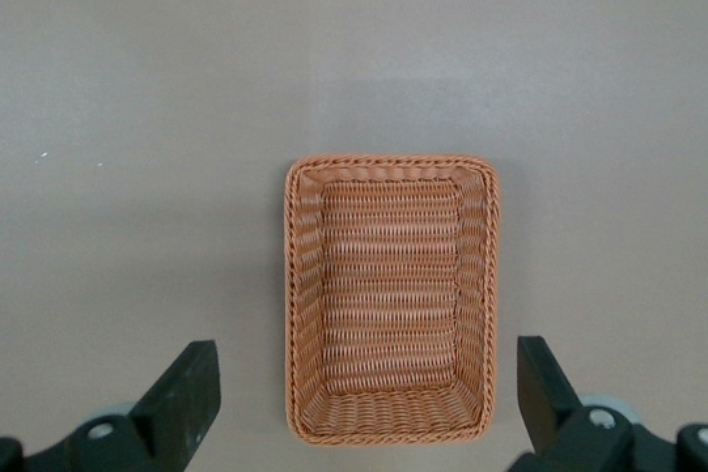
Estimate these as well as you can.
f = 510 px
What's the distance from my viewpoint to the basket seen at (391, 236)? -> 0.634 meters
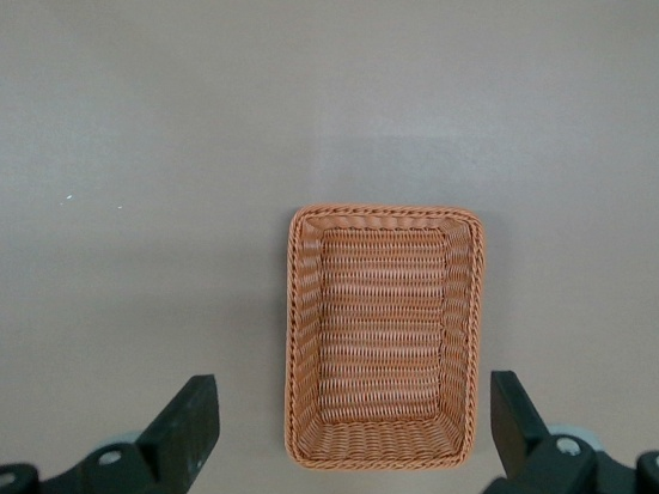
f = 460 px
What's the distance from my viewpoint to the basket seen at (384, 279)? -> 0.635 meters
